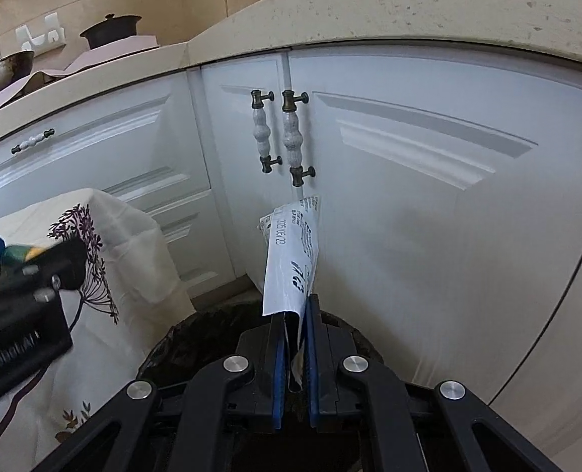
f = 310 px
Now find how far the white wrapper at (x=291, y=265) is from the point at (x=229, y=90). Measure in m.
around 0.506 m
Which object has the greater depth, the point at (x=58, y=61) or the white wrapper at (x=291, y=265)?
the point at (x=58, y=61)
Tell me the distance from the viewpoint to the point at (x=548, y=211). Measure in m.
around 0.146 m
how far is the point at (x=317, y=157) from the point at (x=189, y=56) in real life
Measure in m.
around 0.468 m
Given the point at (x=420, y=363) and the point at (x=229, y=90), return the one farther from the camera.
the point at (x=229, y=90)
What's the depth to the point at (x=189, y=56)? Measure in m.
around 0.591 m
